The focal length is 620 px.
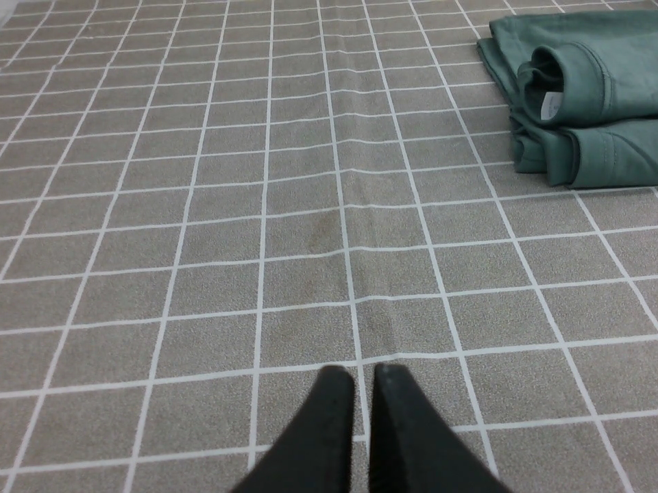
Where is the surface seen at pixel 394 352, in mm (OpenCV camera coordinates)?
(31, 50, 291)

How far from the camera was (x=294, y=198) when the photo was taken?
0.395m

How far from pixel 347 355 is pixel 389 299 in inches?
1.68

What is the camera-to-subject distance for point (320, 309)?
316mm

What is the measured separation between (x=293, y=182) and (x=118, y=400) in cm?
18.4

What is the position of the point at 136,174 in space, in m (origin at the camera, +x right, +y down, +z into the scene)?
(-0.131, -0.049, 0.428)

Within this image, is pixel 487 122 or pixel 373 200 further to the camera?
pixel 487 122

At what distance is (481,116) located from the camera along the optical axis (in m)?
0.466

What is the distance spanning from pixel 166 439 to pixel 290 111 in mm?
296

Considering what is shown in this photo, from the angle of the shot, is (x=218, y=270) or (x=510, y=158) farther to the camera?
(x=510, y=158)

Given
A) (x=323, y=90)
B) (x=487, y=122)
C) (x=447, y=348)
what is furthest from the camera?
(x=323, y=90)

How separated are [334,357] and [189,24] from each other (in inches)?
18.64

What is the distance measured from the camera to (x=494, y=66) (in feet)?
1.697

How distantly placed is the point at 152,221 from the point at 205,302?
8.5cm

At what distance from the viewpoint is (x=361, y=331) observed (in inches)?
11.92

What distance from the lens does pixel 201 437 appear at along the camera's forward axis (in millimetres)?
263

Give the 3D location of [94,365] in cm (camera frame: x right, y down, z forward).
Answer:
(-11.1, 5.7, 29.8)

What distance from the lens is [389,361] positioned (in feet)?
0.939

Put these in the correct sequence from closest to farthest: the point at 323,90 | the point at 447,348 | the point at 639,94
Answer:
the point at 447,348
the point at 639,94
the point at 323,90

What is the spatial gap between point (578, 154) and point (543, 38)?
0.644 feet

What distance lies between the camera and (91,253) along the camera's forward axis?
365 millimetres

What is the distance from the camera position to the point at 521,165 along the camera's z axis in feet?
1.306

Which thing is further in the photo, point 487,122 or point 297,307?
point 487,122
